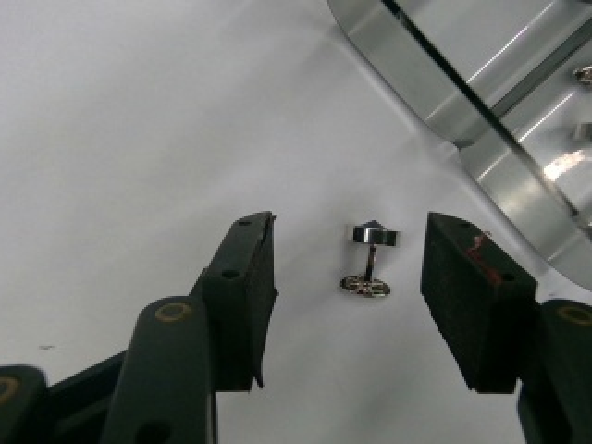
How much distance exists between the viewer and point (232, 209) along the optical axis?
0.140 metres

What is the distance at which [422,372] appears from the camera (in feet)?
0.464

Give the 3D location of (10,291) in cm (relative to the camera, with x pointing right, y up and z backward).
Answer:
(-10.3, -2.5, -14.8)

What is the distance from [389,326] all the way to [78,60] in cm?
14.0

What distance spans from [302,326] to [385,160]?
0.065 meters

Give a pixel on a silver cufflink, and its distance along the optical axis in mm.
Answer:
(370, 261), 130 mm

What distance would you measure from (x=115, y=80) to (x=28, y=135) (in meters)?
0.036

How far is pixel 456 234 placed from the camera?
0.087 meters

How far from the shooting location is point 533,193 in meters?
0.098

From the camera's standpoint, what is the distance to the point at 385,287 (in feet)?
0.441

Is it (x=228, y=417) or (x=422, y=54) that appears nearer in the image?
(x=422, y=54)

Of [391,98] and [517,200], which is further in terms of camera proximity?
[391,98]

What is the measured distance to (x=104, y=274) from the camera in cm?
14.5

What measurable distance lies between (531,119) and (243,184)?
98 millimetres

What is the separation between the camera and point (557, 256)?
0.118m

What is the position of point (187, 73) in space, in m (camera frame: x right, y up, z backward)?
(-0.036, 0.050, -0.136)

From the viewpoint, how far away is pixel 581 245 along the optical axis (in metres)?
0.096

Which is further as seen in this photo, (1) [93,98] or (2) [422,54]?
(1) [93,98]
